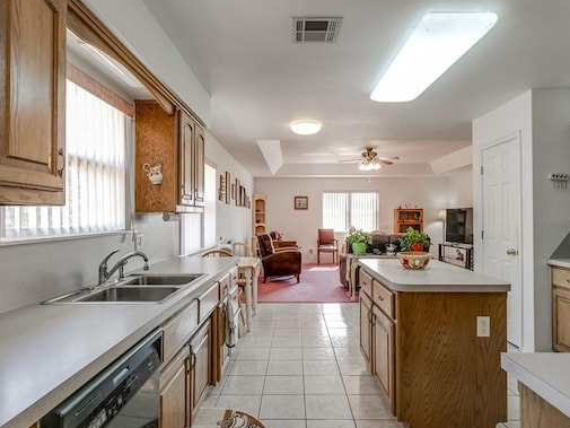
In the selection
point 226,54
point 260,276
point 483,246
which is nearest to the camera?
point 226,54

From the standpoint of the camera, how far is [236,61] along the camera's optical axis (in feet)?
8.41

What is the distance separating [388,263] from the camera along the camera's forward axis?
3.02 m

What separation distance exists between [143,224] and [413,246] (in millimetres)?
2220

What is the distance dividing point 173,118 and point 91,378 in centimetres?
212

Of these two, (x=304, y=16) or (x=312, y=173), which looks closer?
(x=304, y=16)

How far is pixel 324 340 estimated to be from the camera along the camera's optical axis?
3.73 m

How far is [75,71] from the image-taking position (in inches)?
78.5

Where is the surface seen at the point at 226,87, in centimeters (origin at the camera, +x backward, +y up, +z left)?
(-309, 111, 51)

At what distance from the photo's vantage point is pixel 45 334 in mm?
1207

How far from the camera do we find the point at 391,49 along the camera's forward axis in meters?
2.34

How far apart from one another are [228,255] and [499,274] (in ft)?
10.4

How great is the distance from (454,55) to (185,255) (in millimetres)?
3034

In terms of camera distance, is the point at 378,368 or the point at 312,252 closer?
the point at 378,368

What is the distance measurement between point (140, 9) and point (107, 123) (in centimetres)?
90

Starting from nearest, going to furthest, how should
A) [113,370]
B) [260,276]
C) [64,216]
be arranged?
[113,370] → [64,216] → [260,276]

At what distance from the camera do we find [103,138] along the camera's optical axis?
2387 mm

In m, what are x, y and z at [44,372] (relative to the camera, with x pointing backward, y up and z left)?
(-0.92, -0.41, 0.63)

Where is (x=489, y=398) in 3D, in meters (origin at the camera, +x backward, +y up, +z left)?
(-2.01, -1.06, -1.18)

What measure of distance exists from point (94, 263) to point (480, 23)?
2705 millimetres

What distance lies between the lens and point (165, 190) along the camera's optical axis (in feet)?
8.93

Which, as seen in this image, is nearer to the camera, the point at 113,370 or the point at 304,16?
the point at 113,370

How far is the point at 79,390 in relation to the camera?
0.95 metres
